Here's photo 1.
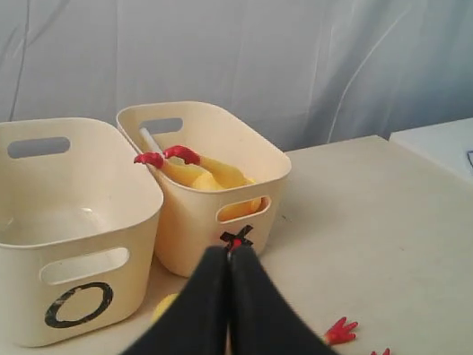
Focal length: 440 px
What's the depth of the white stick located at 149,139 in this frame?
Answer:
66.6 cm
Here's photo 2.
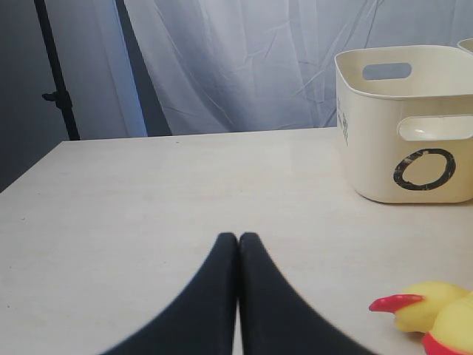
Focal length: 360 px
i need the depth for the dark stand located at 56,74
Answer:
78.7 cm
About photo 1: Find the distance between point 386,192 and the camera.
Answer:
84.0 cm
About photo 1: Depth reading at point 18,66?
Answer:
67.5 cm
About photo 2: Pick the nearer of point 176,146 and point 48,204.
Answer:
point 48,204
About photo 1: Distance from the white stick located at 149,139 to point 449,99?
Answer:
99.5 cm
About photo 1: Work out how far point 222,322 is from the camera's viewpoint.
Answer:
9.1 cm
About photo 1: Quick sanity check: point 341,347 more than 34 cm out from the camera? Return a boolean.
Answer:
true
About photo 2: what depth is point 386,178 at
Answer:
43.2 cm
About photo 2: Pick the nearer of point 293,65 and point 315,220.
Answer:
point 315,220
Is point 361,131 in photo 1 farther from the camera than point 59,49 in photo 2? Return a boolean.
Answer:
true
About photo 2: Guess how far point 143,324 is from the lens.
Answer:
33.6 cm
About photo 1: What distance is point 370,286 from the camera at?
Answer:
61.1 cm
